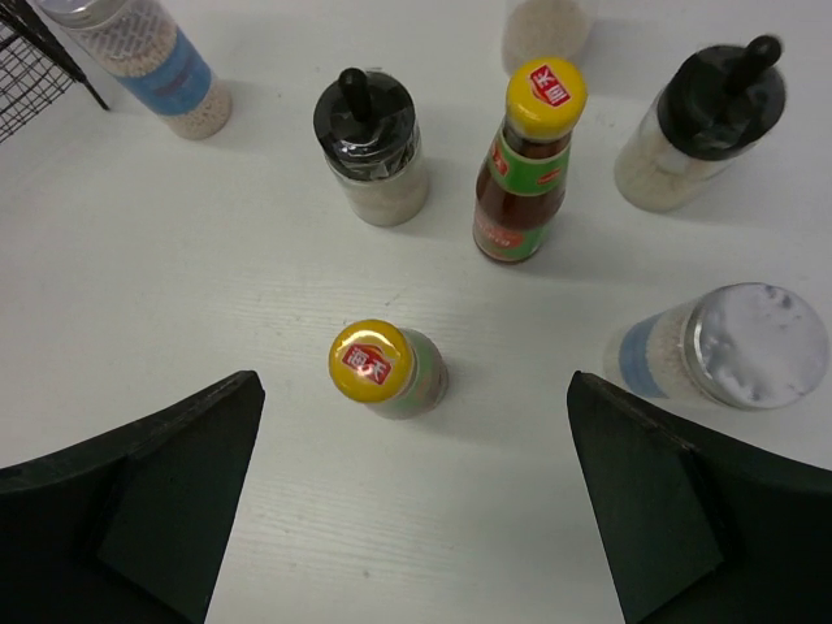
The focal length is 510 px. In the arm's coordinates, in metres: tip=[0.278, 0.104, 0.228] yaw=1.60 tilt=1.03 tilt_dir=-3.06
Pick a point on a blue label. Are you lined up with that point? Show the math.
Blue label: pixel (151, 70)
Where the gripper would land, going straight down: (433, 388)
Error right in the image ≈ -0.191 m
Error up in the image ≈ 0.212 m
Image right, in the arm's axes = (cos(yaw), sin(yaw)) = (cos(1.60), sin(1.60)) = (-0.029, 1.000)
Image up, in the arm's axes = (-sin(yaw), cos(yaw)) = (-1.000, -0.029)
Move = error right * image right + error up * image up = -0.191 * (-0.029, 1.000) + 0.212 * (-1.000, -0.029) = (-0.206, -0.197) m
Goal = tip + move = (0.278, 0.104) + (-0.206, -0.197) = (0.072, -0.093) m
Length of the move = sqrt((-0.206)^2 + (-0.197)^2) = 0.285 m
Lined up (within 0.02 m)? 0.285 >= 0.02, so no
